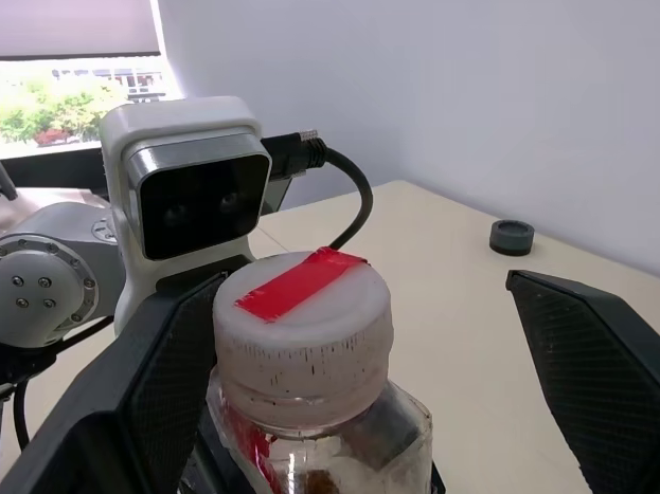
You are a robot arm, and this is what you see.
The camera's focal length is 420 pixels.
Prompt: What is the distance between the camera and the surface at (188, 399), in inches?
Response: 2.9 in.

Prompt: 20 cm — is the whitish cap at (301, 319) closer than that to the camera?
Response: Yes.

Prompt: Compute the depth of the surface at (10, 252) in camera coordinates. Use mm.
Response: 199 mm.

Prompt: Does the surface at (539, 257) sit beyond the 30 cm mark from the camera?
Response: Yes.

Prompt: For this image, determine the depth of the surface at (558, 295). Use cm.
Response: 8.3 cm.

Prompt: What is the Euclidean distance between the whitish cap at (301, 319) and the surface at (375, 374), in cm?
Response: 2.1 cm.

